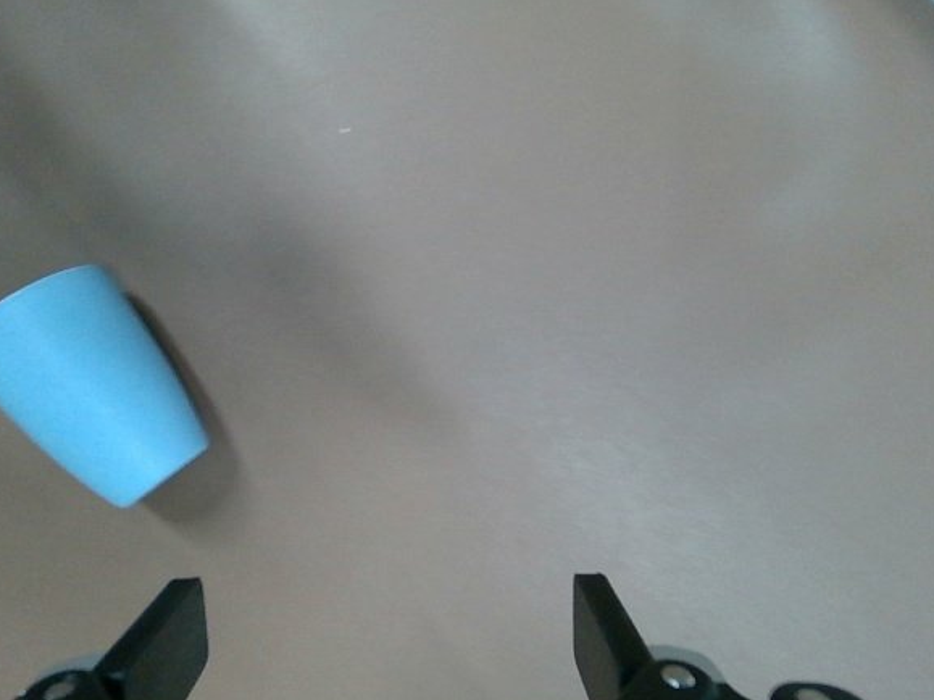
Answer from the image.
**What would a ruler say the small light-blue tapered plastic cup is, lengthwise?
(A) 7.9 inches (B) 15.5 inches (C) 2.1 inches (D) 4.1 inches**
(D) 4.1 inches

